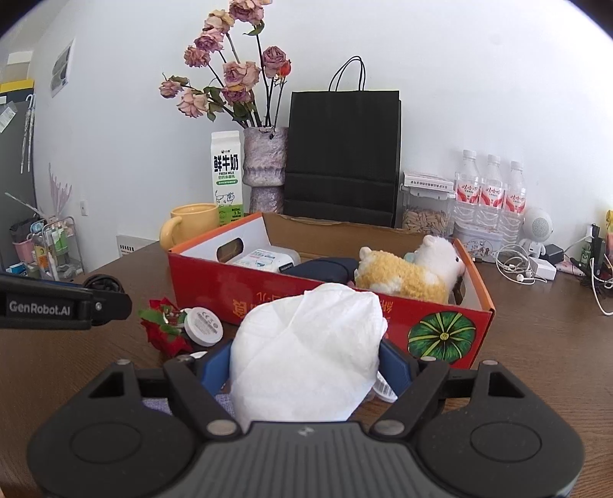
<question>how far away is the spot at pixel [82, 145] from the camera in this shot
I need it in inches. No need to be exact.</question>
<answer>About 42 in.</answer>
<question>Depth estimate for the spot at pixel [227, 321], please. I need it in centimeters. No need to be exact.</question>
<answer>I'd estimate 29 cm.</answer>
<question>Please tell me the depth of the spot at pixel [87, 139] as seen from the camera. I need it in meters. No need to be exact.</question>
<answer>Looks like 1.04 m.</answer>
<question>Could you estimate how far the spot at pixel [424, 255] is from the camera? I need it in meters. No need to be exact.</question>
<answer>It's 0.29 m away.</answer>
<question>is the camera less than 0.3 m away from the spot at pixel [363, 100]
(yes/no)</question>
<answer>No</answer>
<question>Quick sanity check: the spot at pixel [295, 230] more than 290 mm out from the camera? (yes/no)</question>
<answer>Yes</answer>
